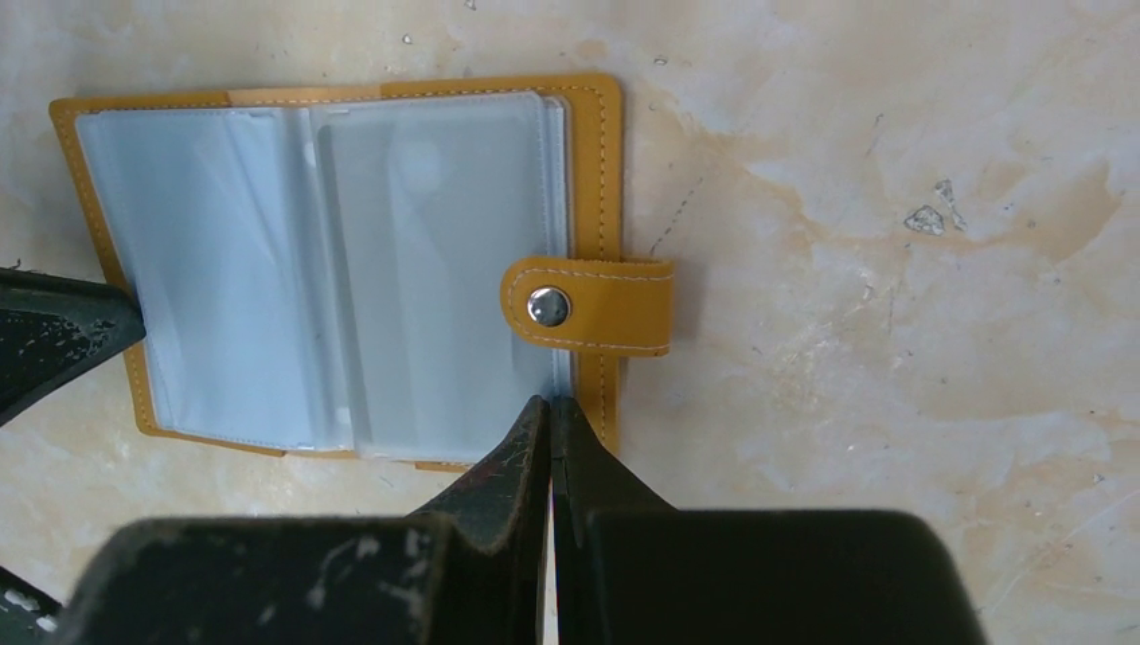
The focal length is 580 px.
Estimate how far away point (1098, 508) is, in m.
0.133
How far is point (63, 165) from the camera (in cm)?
17.4
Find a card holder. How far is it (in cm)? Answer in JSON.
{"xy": [319, 221], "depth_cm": 15.4}
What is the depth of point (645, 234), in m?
0.140
